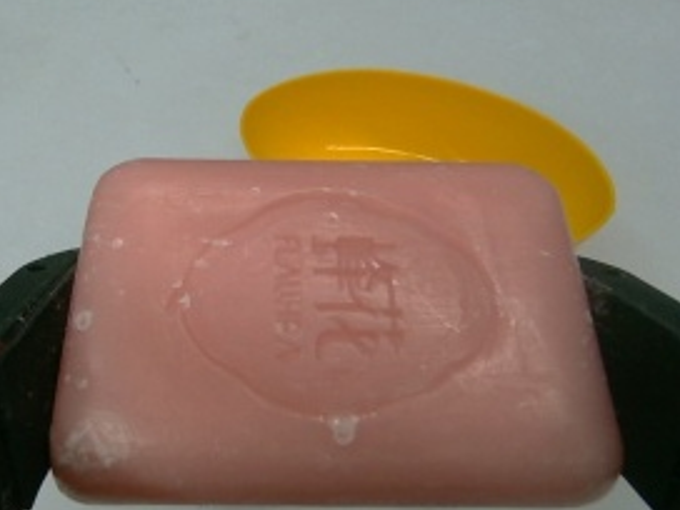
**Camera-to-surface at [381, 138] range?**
226 millimetres.

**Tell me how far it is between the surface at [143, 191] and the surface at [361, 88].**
153 millimetres.

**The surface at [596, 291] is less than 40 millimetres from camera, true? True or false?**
False.

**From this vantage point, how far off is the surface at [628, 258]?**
233 millimetres.

